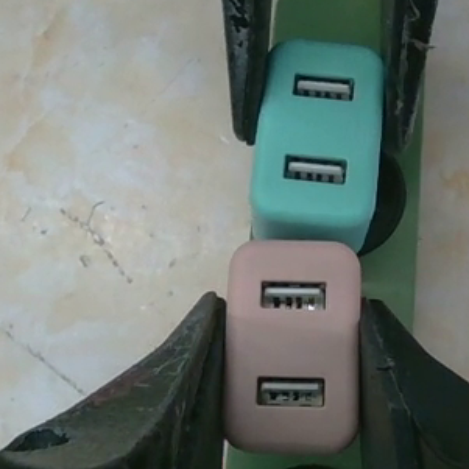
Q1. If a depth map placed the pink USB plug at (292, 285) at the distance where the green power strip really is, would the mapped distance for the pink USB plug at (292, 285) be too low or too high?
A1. too high

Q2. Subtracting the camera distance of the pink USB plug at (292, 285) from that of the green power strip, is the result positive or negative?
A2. positive

